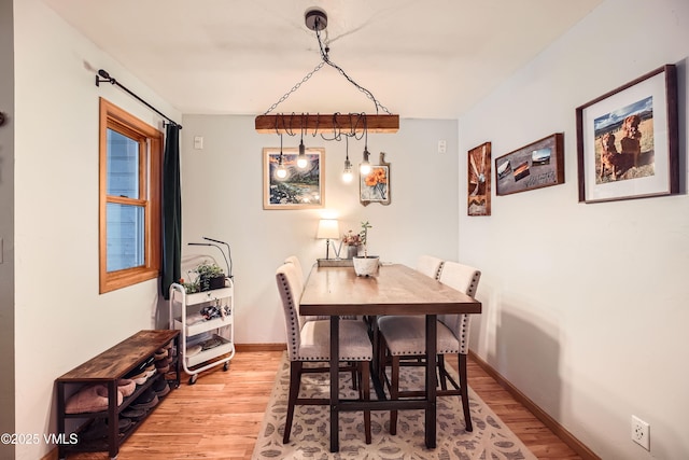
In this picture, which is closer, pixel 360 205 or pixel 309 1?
pixel 309 1

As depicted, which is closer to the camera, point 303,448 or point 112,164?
point 303,448

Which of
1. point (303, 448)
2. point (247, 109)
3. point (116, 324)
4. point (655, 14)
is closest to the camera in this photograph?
point (655, 14)

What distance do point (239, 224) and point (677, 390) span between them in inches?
130

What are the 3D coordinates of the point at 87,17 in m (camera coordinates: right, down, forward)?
(-1.47, -1.21, 1.77)

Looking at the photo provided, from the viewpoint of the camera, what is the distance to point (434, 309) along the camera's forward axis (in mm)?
1596

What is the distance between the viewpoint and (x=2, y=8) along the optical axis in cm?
149

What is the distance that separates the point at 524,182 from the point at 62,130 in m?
3.00

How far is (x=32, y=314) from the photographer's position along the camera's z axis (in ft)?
5.23

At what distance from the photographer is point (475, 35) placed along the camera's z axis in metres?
1.92

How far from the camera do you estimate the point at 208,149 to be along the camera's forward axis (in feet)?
10.8

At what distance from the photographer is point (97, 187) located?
2.09m

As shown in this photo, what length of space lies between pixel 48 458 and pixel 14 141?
1674 mm

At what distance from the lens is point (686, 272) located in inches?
50.2

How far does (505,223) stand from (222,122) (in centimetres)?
293

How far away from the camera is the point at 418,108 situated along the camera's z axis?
10.2 ft

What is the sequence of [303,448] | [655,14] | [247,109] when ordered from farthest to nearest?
1. [247,109]
2. [303,448]
3. [655,14]

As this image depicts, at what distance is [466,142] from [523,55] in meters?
1.12

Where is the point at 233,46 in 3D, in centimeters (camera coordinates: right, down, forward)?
(-73, -120, 203)

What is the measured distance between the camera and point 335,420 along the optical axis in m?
1.78

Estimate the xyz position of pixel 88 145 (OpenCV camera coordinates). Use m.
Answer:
(-1.65, -0.54, 2.00)

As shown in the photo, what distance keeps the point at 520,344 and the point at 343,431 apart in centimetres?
144

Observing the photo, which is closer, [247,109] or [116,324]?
[116,324]
